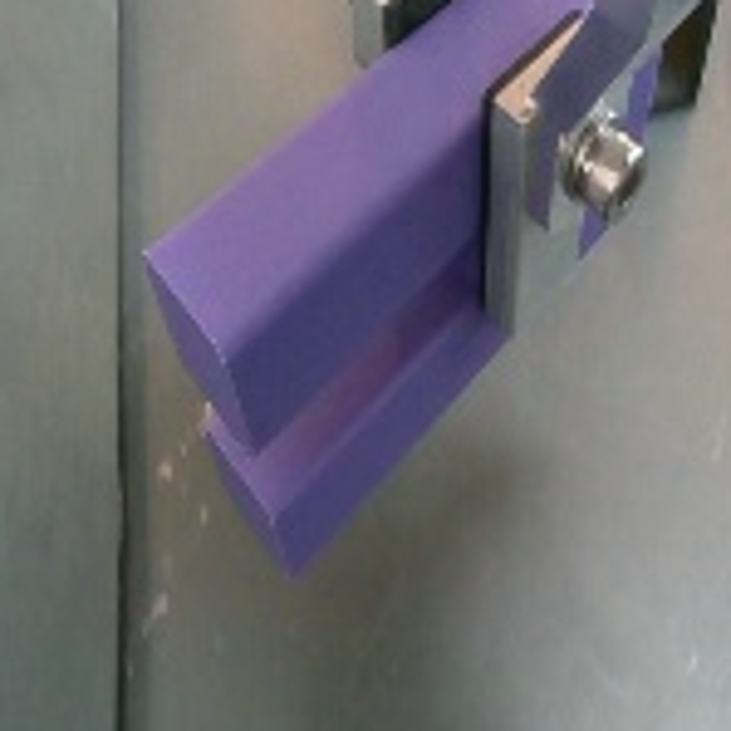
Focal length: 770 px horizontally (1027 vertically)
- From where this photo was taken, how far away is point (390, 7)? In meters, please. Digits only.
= 0.145
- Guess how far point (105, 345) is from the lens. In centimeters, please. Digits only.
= 24.3
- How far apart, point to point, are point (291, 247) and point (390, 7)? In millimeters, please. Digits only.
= 47
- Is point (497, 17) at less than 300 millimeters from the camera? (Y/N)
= Y
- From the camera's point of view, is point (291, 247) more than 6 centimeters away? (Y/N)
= Y
